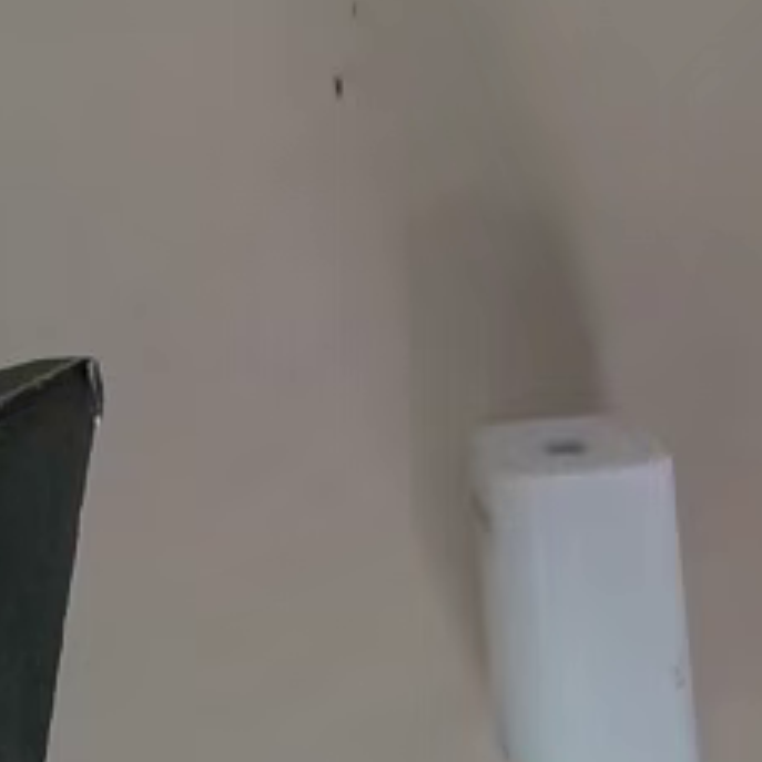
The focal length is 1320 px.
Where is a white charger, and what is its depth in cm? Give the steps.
Position in the image: (583, 633)
Edges: (494, 676), (690, 656)
Size in pixels = sqrt((690 - 494)^2 + (676 - 656)^2) = 197 px
Real size ≈ 2.2 cm
Distance = focal length * real size / size in pixels = 1320 * 2.2 / 197 = 14.7 cm
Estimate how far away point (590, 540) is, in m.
0.145
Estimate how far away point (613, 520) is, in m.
0.145
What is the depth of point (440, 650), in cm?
16.3
